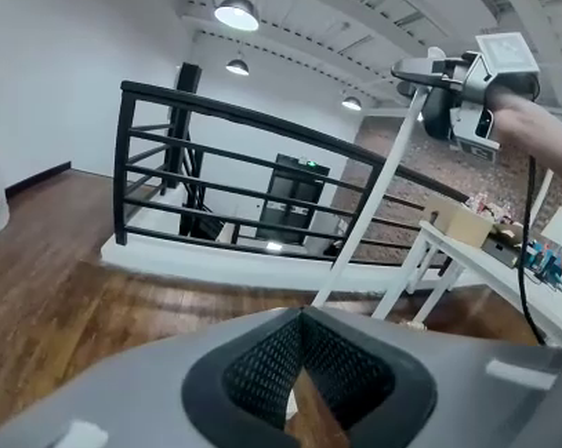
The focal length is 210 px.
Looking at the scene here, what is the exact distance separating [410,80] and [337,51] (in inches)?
192.05

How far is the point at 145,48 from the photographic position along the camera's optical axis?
234.2 centimetres

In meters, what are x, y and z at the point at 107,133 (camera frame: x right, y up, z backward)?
(-2.541, 1.257, -2.381)

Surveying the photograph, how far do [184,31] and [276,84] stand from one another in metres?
2.758

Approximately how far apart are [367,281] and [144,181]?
1795 mm

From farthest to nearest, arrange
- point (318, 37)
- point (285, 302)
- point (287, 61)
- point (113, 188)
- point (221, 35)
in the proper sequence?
point (287, 61) → point (221, 35) → point (318, 37) → point (285, 302) → point (113, 188)

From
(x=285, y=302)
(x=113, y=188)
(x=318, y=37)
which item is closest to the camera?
(x=113, y=188)

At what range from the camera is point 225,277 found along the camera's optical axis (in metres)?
1.259

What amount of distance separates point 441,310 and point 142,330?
218.6cm

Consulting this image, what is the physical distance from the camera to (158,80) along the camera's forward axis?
10.647 ft

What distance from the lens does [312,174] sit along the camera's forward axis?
1.148 m

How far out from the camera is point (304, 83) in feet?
17.031

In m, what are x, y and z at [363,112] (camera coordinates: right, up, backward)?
(2.684, 3.645, -5.920)

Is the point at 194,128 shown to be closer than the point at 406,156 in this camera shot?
No

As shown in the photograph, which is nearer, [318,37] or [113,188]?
[113,188]

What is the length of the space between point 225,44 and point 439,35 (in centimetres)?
500.9

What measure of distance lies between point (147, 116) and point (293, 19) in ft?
10.818

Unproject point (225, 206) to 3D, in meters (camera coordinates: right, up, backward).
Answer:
(-1.568, 0.500, -5.821)

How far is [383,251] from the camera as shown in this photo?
464.1 cm

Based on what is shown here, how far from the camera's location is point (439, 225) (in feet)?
2.570

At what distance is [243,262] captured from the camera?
1.325 metres

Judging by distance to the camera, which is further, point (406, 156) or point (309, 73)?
point (309, 73)

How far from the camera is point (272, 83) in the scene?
5044mm
